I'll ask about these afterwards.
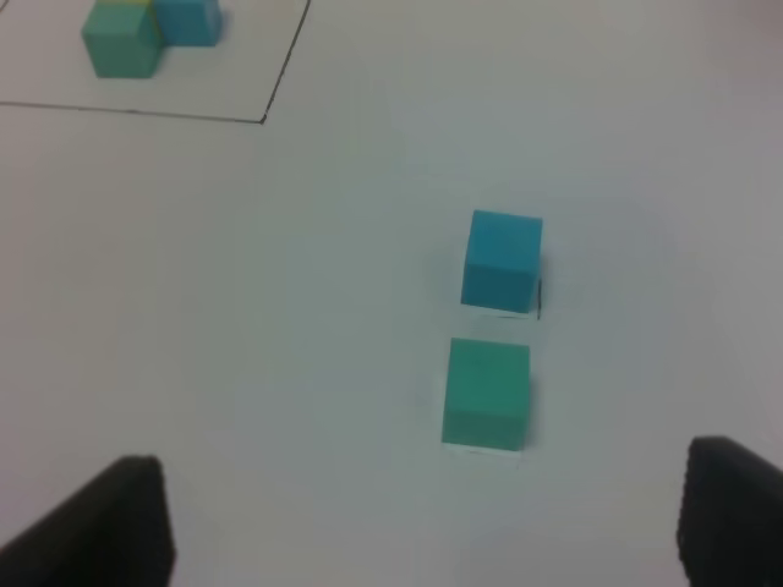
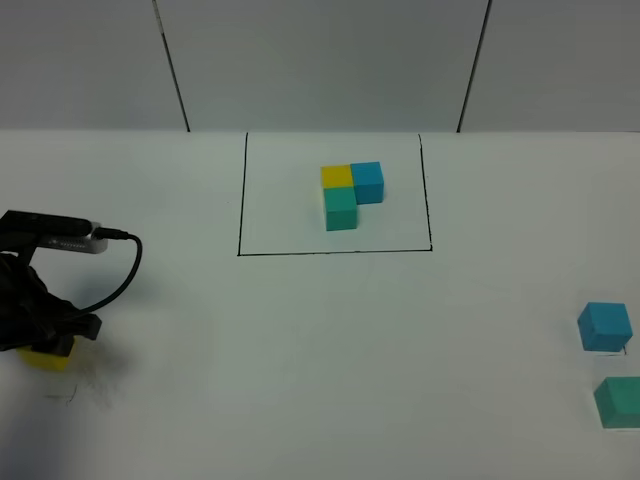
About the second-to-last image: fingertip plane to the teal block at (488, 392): 214 millimetres
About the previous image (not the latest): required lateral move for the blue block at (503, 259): Right
